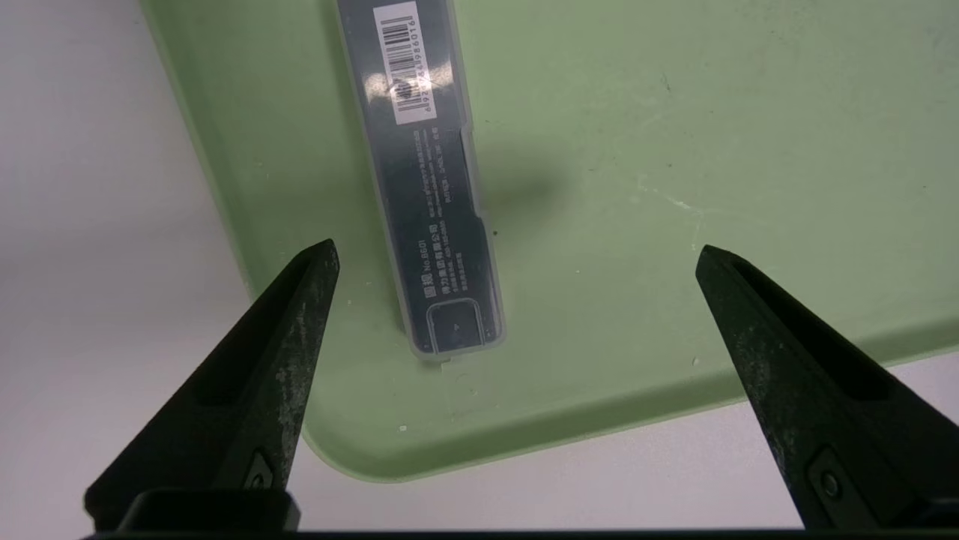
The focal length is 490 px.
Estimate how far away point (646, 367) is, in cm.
19.8
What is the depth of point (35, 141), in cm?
16.2
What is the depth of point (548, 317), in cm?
18.9
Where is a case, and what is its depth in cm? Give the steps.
Position in the image: (427, 188)
Edge pixels: (375, 181), (473, 163)
Size in the image = sqrt((473 - 375)^2 + (181 - 163)^2) = 100 px
Real size ≈ 3.2 cm
Distance = focal length * real size / size in the image = 490 * 3.2 / 100 = 15.7 cm
